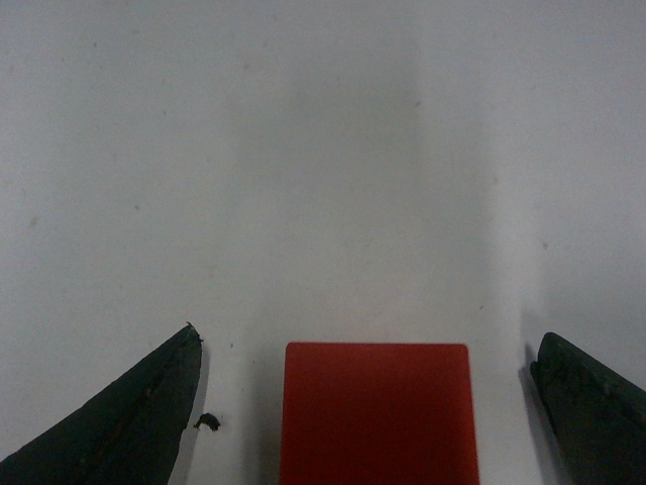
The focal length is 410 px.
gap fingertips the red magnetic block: 28 mm
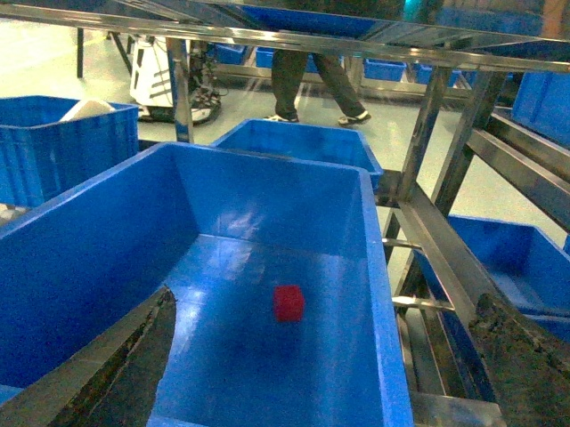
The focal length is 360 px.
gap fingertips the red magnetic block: 395 mm
